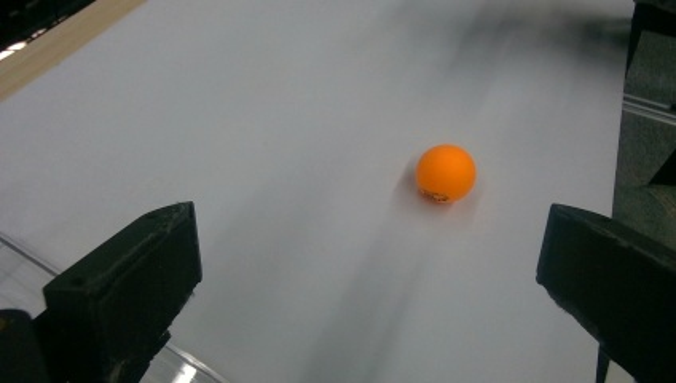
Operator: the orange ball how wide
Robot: 39 millimeters
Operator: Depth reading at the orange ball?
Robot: 226 millimeters
